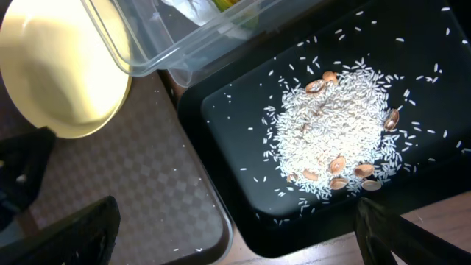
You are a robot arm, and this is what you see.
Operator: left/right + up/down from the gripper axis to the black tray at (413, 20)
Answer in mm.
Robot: Move 160 mm to the right and 73 mm up.
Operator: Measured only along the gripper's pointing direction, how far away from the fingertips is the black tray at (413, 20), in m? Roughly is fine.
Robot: I'd say 0.16 m.
